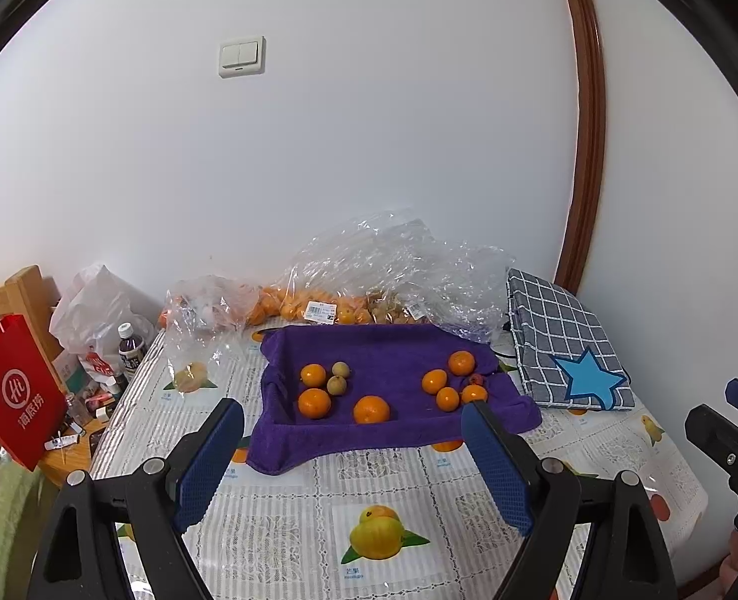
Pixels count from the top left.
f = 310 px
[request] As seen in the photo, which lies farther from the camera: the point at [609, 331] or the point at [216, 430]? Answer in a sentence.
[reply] The farther one is the point at [609, 331].
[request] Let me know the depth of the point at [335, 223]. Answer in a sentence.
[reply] It's 609 millimeters away.
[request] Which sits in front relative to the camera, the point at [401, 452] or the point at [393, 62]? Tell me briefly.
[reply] Closer: the point at [401, 452]
